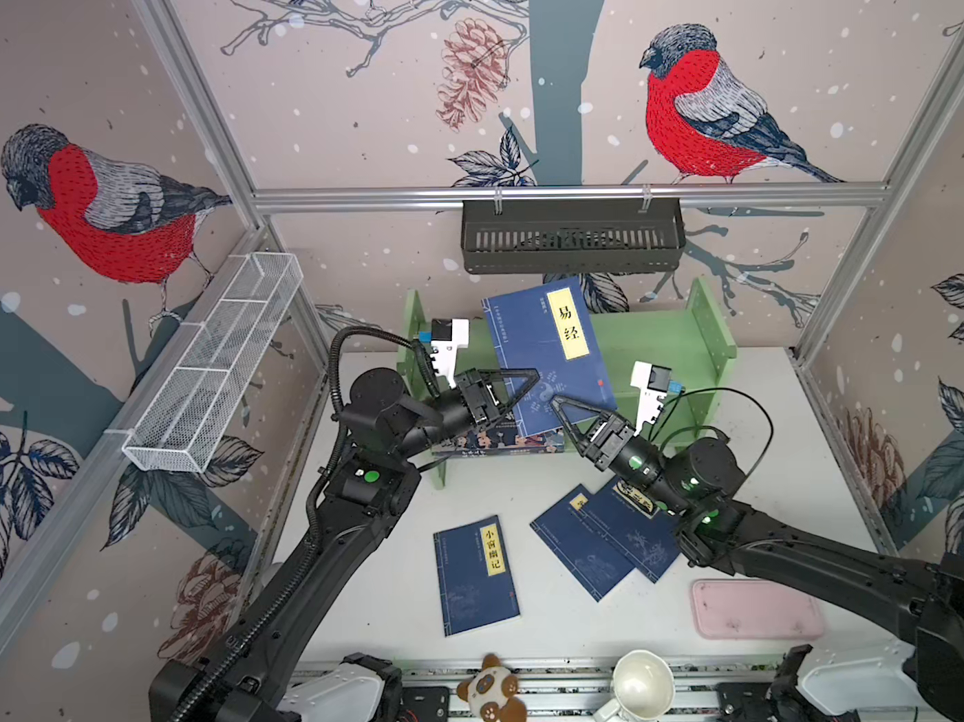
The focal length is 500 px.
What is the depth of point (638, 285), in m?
1.134
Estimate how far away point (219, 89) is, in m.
0.810
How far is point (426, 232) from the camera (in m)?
1.018
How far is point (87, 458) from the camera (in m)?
0.614
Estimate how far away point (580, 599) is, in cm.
85.6
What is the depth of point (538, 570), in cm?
88.6
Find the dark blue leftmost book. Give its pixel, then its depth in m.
(477, 583), 0.865 m
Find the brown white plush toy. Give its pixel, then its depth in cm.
(491, 693), 73.6 cm
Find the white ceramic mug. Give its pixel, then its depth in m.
(644, 684), 0.758 m
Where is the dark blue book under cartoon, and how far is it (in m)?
(576, 527), 0.928 m
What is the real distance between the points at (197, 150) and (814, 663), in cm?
120.3
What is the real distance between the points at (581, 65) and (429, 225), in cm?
40.2
